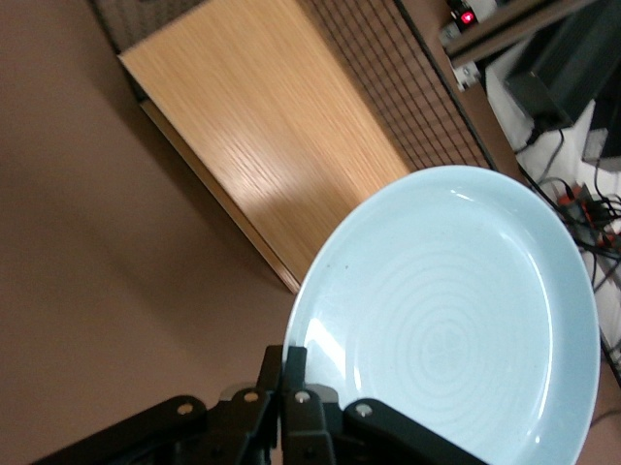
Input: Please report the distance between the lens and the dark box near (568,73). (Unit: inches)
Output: 21.3 in.
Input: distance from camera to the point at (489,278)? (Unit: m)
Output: 0.203 m.
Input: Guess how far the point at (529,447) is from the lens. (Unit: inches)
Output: 8.3 in.
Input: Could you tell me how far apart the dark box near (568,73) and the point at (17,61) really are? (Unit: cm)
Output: 69.6 cm.
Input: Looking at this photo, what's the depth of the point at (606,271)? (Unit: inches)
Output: 26.4 in.
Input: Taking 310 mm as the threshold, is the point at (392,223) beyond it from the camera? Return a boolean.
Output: False
